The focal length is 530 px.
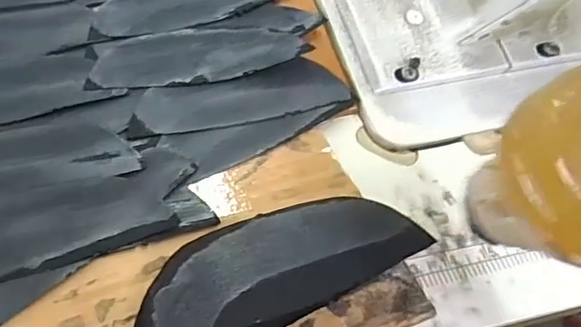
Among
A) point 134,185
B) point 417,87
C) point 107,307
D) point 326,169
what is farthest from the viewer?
point 417,87

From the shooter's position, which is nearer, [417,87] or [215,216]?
[215,216]

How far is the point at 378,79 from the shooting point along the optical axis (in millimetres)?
381

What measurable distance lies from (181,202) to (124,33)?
0.135m

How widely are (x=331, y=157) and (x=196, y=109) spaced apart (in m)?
0.091

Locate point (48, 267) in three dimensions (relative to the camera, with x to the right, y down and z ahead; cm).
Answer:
(-13.1, 5.7, 26.5)

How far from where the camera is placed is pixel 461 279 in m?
0.336

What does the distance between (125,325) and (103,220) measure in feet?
0.199

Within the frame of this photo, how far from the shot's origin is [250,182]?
1.060 feet

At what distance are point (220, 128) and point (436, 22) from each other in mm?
178

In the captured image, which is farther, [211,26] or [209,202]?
[211,26]

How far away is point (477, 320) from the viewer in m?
0.325

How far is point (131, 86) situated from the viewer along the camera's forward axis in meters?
0.330

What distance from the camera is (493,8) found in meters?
0.378

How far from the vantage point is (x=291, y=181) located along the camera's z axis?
333 mm

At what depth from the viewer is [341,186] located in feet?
1.123

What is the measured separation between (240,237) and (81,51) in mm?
174

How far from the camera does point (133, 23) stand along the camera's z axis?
35.8 centimetres

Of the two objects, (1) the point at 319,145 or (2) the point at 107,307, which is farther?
(1) the point at 319,145

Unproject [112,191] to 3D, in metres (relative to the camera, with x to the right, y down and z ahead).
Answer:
(-0.104, 0.016, 0.295)

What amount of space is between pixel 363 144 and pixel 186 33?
14.3 centimetres

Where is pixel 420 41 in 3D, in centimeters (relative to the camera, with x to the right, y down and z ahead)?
(8.7, -8.6, 39.8)

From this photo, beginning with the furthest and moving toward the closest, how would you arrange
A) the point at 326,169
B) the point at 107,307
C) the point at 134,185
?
the point at 326,169 > the point at 134,185 > the point at 107,307
